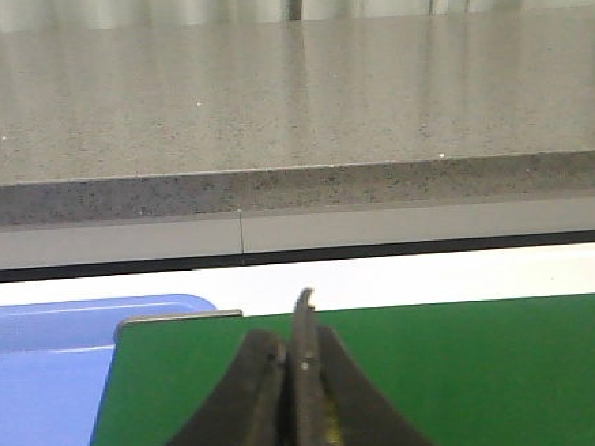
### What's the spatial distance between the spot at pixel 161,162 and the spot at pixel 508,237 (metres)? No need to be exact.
roughly 0.33 metres

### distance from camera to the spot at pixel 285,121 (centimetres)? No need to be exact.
The depth is 68 centimetres.

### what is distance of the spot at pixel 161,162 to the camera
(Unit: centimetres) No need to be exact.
Its depth is about 58 centimetres.

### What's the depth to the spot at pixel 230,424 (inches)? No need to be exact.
Its depth is about 3 inches.

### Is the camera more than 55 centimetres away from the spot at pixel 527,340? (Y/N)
N

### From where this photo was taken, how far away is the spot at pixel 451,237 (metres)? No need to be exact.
Roughly 0.62 metres from the viewpoint.

